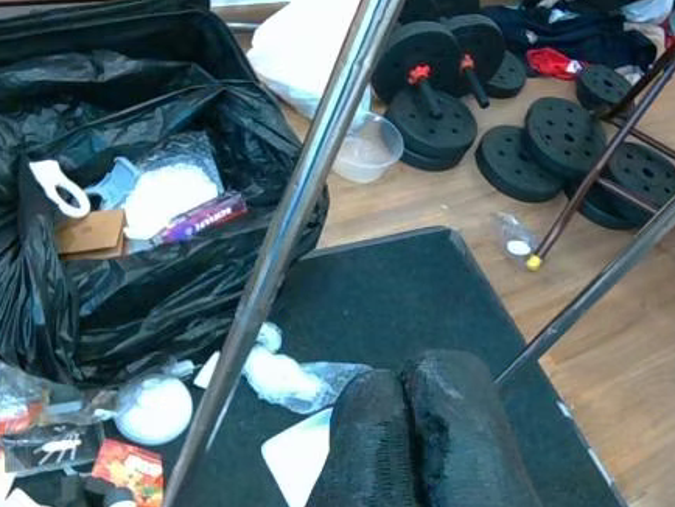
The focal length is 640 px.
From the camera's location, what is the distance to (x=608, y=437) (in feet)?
3.259

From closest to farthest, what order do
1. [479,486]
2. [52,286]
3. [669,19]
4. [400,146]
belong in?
1. [479,486]
2. [52,286]
3. [400,146]
4. [669,19]

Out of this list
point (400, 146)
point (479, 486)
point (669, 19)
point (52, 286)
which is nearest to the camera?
point (479, 486)

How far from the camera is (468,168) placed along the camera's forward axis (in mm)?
1277

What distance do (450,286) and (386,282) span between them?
11.7 centimetres

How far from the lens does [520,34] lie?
1539mm

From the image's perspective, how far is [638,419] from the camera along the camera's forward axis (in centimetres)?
102.8

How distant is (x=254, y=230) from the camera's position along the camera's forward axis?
811 millimetres

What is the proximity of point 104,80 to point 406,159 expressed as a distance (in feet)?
1.948

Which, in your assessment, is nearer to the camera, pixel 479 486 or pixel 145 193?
pixel 479 486

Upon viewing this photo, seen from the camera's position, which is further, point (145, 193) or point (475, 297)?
point (475, 297)

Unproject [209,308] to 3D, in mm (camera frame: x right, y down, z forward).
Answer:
(-161, 71, 810)

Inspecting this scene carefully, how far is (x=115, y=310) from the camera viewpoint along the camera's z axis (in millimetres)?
740

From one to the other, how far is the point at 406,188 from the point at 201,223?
1.584ft

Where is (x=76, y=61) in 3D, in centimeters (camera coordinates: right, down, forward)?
(-32.5, -24.1, 81.7)

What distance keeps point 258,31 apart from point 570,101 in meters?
0.719

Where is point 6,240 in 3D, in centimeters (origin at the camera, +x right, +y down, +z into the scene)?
(-34.8, -1.3, 68.2)

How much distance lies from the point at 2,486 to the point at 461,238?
797mm

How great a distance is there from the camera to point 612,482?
0.939m

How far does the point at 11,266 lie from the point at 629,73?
1499 millimetres

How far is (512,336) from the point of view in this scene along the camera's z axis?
3.410ft

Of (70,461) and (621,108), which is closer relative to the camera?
(70,461)

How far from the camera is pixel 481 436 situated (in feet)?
0.236
